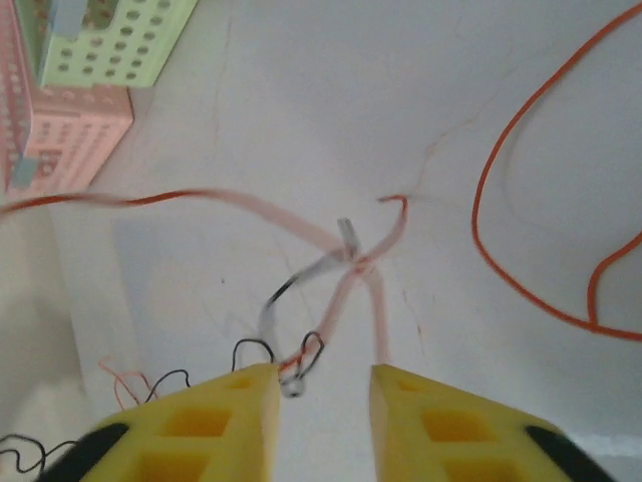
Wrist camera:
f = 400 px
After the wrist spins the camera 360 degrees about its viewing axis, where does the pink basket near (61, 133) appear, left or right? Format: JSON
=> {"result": "left"}
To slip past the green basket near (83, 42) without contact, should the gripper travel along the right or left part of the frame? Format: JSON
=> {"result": "right"}
